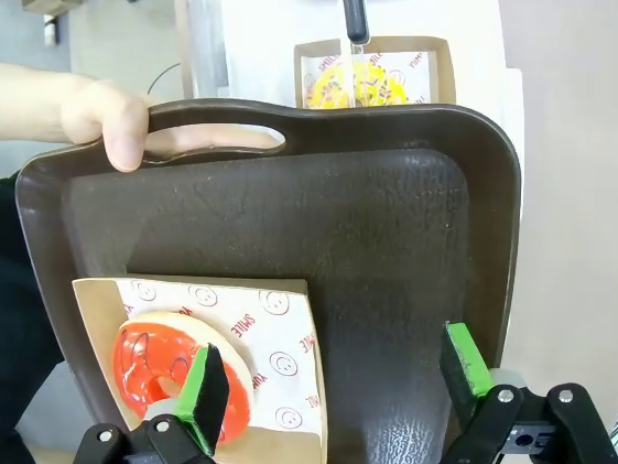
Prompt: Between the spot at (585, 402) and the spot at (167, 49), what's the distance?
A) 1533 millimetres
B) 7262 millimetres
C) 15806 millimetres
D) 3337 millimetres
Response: A

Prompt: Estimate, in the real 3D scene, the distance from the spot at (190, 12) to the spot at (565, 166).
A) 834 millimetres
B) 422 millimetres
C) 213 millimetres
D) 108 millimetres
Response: B

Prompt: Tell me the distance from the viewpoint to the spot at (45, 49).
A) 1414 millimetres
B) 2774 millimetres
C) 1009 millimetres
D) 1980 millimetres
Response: A

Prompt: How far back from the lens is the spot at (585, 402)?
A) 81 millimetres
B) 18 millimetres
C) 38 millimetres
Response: A

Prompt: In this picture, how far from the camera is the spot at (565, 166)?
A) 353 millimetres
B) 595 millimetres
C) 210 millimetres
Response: A

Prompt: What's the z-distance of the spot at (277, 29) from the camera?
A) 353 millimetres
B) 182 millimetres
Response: A

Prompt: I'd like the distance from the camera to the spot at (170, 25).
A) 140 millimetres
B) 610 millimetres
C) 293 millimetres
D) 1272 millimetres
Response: D

